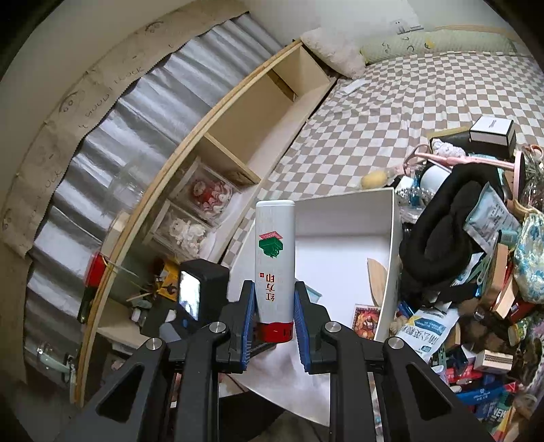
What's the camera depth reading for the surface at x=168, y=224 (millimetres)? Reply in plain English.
Looks like 617 mm.

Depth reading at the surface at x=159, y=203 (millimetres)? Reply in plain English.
Somewhere near 578 mm.

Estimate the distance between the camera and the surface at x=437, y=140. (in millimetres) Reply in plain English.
I'd estimate 295 mm.

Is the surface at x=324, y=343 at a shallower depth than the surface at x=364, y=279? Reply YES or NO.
YES

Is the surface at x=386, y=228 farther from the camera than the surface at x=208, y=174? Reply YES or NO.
NO

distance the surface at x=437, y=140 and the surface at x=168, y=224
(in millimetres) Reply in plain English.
Around 758 mm, point to point.

